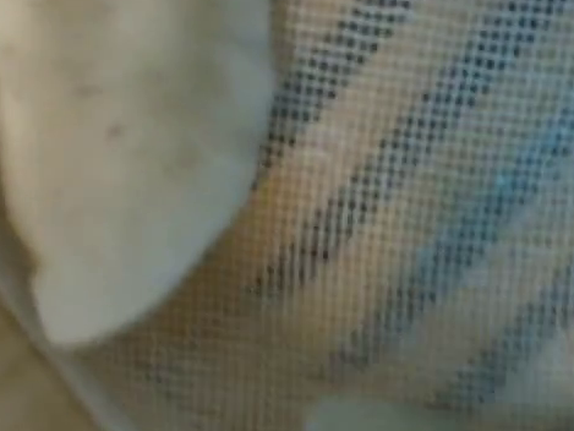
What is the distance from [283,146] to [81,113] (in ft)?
0.09

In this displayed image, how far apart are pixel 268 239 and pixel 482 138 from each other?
30 mm

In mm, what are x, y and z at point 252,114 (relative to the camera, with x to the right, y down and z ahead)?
(-4, -11, 128)

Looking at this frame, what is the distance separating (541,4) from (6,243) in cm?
6.7

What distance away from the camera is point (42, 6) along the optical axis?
12.0 cm

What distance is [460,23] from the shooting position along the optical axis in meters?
0.13

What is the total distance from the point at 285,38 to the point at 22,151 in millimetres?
33

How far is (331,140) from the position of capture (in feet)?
0.44

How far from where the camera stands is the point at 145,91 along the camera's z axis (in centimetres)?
12.2

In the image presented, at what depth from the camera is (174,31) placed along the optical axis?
122 millimetres

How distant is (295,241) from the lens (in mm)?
140

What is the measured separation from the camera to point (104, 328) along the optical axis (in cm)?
11.9

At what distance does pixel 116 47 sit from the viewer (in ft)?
0.40

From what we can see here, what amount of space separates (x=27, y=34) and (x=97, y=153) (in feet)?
0.05

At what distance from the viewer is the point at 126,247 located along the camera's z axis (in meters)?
0.12

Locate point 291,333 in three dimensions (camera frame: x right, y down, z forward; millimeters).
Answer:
(1, 15, 144)

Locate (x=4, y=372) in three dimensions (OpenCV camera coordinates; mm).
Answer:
(-30, 17, 124)
